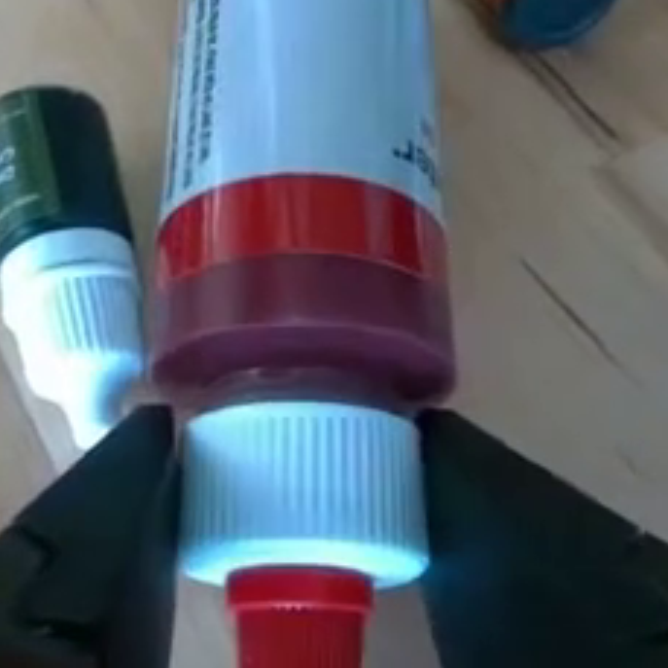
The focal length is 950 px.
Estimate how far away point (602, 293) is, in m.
0.13
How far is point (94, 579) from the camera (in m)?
0.07
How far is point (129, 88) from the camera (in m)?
0.15
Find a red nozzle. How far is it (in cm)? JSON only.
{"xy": [298, 605], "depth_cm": 8.7}
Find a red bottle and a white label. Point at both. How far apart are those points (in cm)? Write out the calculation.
Red bottle: pixel (298, 287), depth ≈ 9.4 cm
White label: pixel (304, 97), depth ≈ 10.2 cm
Difference across the image ≈ 2.1 cm
Depth difference = 10.2 - 9.4 = 0.8 cm
Straight-line distance = sqrt(difference across the image^2 + depth difference^2) = sqrt(2.1^2 + 0.8^2) = 2.2 cm
